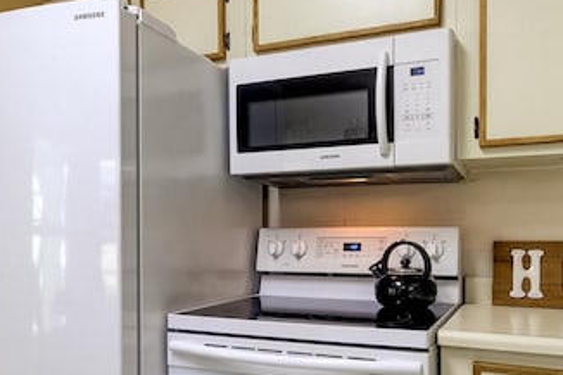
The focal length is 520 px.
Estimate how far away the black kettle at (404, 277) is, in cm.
147.9
